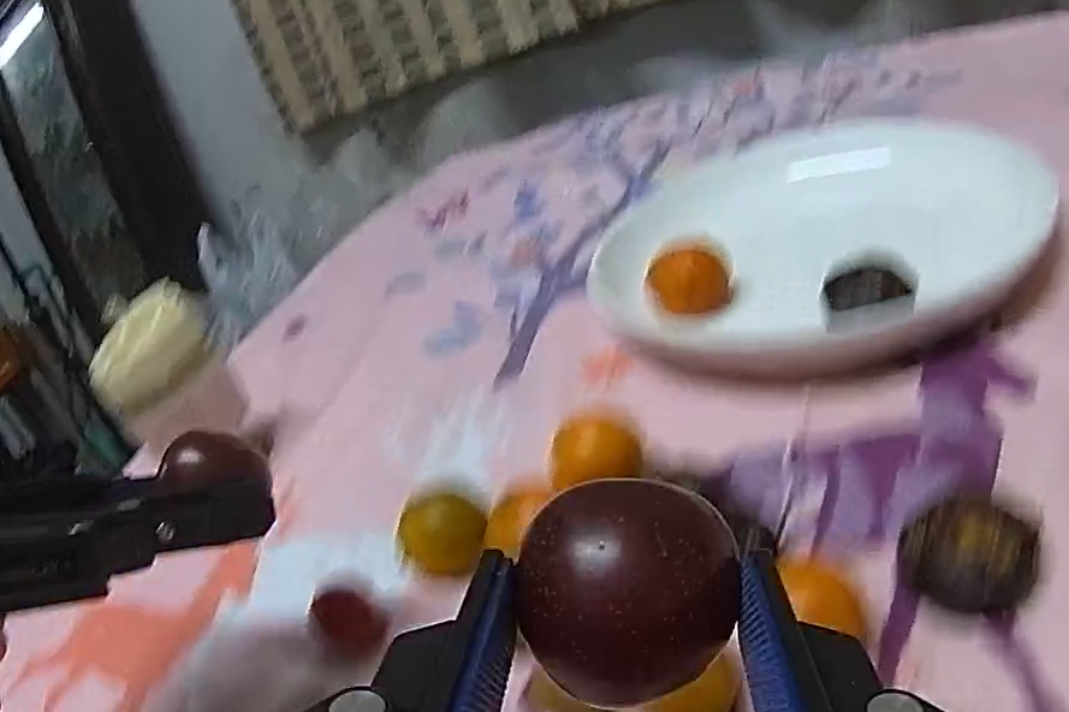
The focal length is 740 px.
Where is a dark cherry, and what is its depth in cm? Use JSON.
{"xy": [627, 571], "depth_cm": 11.3}
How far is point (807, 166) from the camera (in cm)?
46.9
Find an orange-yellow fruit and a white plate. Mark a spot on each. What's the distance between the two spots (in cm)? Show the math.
Orange-yellow fruit: at (687, 278), depth ≈ 36.3 cm
White plate: at (955, 202), depth ≈ 39.0 cm
Offset in the image plane ≈ 16.8 cm
Depth offset = 39.0 - 36.3 = 2.7 cm
Total distance = √(offset in the image plane² + depth offset²) = √(16.8² + 2.7²) = 17.0 cm
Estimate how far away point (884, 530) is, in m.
0.24
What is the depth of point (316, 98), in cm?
130.0
